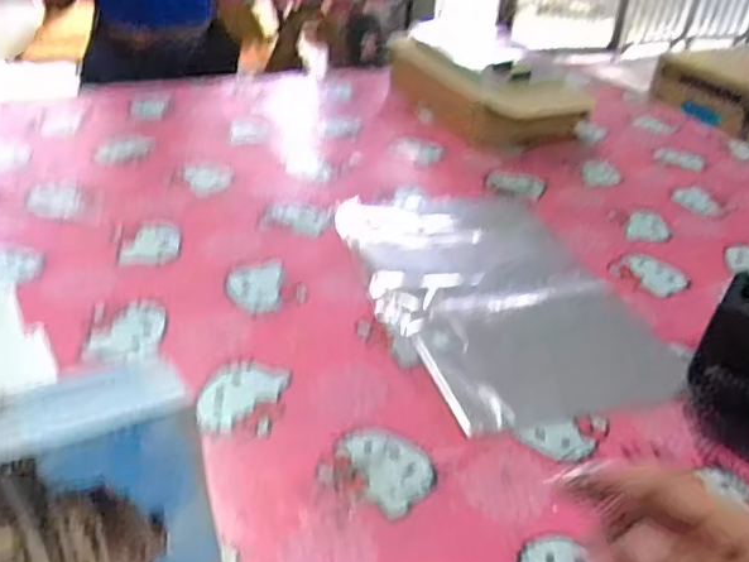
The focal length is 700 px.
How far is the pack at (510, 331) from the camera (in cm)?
75.0
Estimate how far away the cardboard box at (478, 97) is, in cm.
117.8
